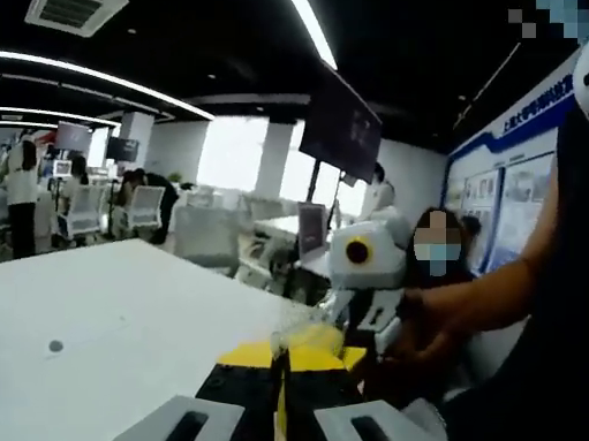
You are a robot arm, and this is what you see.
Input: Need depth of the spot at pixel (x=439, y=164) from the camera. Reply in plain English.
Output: Close to 377 centimetres.
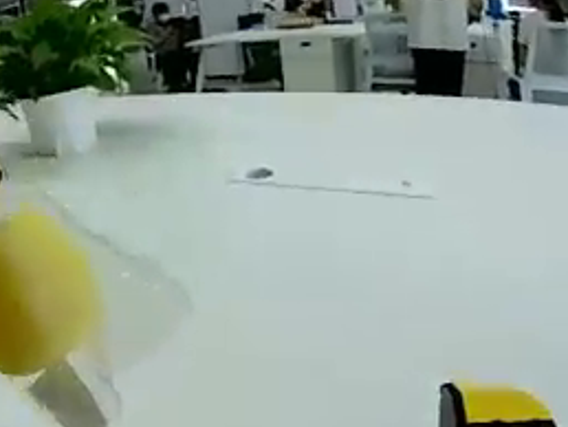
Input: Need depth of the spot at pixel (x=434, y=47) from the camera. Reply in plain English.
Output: Close to 248 centimetres.
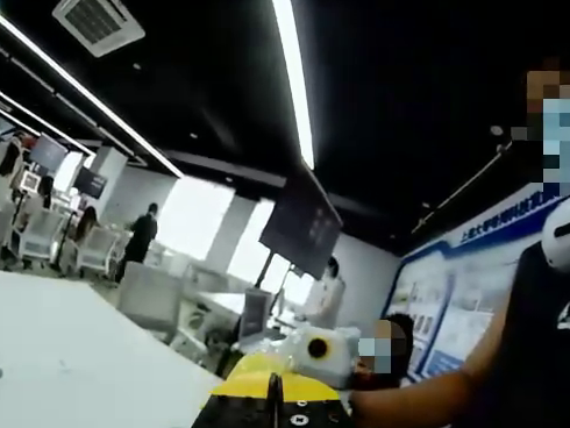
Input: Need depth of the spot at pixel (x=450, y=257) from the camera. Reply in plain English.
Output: Close to 229 centimetres.
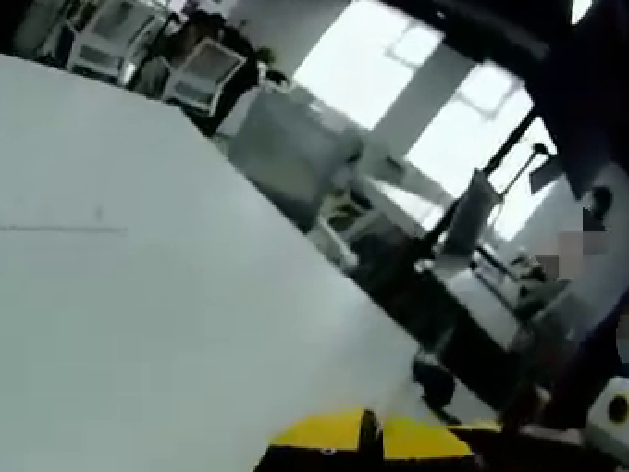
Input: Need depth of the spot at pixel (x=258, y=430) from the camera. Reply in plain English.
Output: Close to 35 centimetres.
